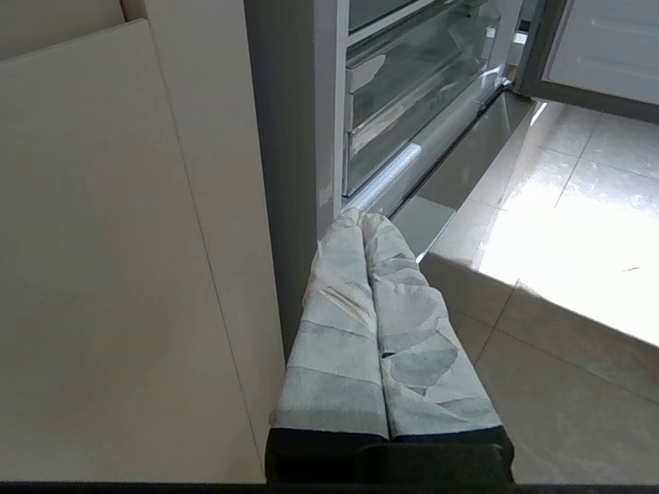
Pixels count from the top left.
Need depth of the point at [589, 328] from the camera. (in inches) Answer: approximately 50.2 inches
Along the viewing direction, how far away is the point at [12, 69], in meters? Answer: approximately 0.221 meters
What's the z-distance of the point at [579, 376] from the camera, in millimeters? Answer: approximately 1194 millimeters
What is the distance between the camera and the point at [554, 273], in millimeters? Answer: approximately 1392 millimeters
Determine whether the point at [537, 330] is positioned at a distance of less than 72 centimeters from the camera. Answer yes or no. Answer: no
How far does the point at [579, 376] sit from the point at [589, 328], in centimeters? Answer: approximately 15.7 centimeters
